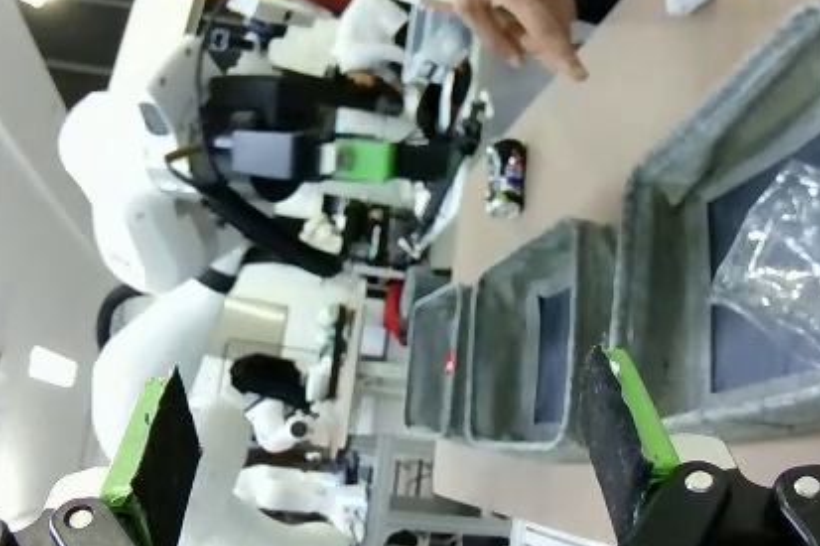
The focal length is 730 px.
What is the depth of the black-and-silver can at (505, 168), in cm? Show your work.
Actual size ≈ 11.6 cm
Edge pixels: (505, 139), (505, 217)
Size in pixels = 217 - 139 = 78 px
Distance from the camera = focal length × actual size / size in pixels = 730 × 11.6 / 78 = 108.6 cm
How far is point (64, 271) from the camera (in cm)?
446.8
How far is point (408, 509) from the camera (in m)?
2.420
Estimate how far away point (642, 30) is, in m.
0.732
